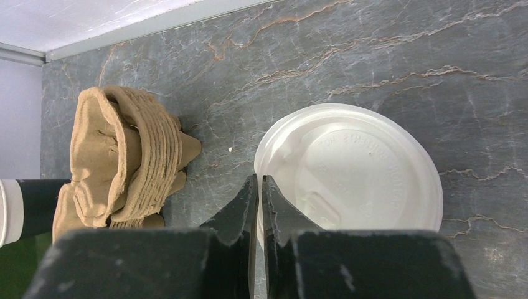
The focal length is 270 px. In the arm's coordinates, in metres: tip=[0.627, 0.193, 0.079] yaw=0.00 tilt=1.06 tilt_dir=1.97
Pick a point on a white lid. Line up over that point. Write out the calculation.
White lid: at (350, 167)
Spot straight below the gripper: (308, 175)
Gap right in the image ≈ 0.046 m
Gap up in the image ≈ 0.008 m
Image right, in the arm's axes = (cos(yaw), sin(yaw)) = (cos(0.00), sin(0.00)) = (1.000, 0.000)
Image up, in the arm's axes = (-sin(yaw), cos(yaw)) = (0.000, 1.000)
Move = gap right · image right + gap up · image up = 0.046 · (1.000, 0.000) + 0.008 · (0.000, 1.000) = (0.046, 0.008) m
New position = tip + move = (0.627, 0.193) + (0.046, 0.008) = (0.673, 0.201) m
Length of the move = √(0.046² + 0.008²) = 0.047 m
Lined up already (within 0.02 m)? 0.047 ≥ 0.02, so no
